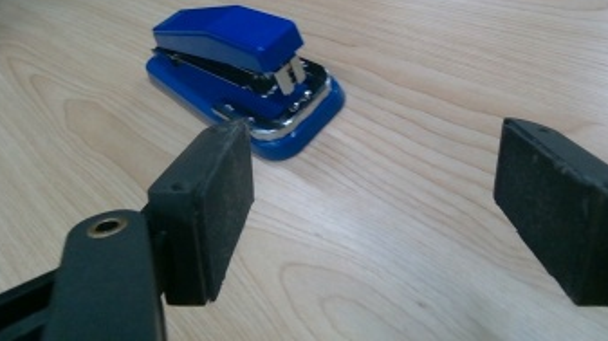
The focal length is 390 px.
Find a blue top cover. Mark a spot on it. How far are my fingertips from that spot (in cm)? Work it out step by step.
Where the fingertips would meet: at (374, 147), depth ~ 11.2 cm
Blue top cover: at (239, 36), depth ~ 17.2 cm
Forward = object depth - fingertip depth = 17.2 - 11.2 = 6.0 cm
Right of the fingertips ~ -5.5 cm
Down from the fingertips ~ -4.5 cm
Total distance = sqrt(forward**2 + right**2 + down**2) = sqrt(6.0**2 + (-5.5)**2 + (-4.5)**2) = 9.3 cm
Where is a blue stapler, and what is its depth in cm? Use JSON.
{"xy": [249, 83], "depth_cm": 19.8}
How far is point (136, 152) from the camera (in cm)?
21.6
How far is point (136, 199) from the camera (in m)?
0.193
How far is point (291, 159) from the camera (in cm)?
19.3
